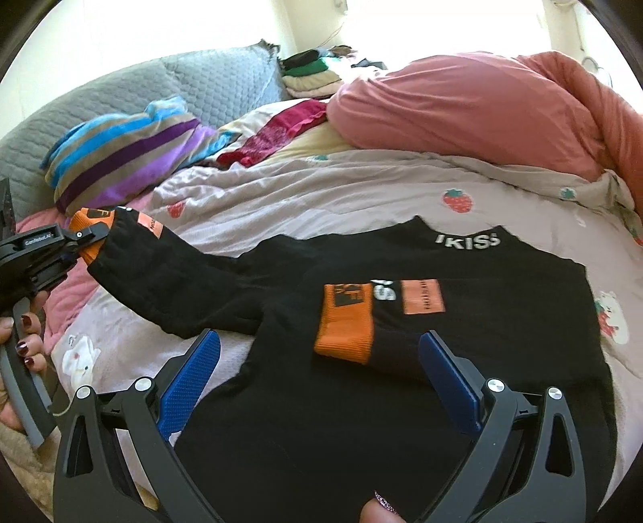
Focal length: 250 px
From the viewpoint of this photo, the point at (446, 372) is 8.2 cm away.
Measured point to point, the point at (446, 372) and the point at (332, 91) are 191.6 cm apart.
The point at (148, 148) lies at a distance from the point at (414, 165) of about 68.0 cm.
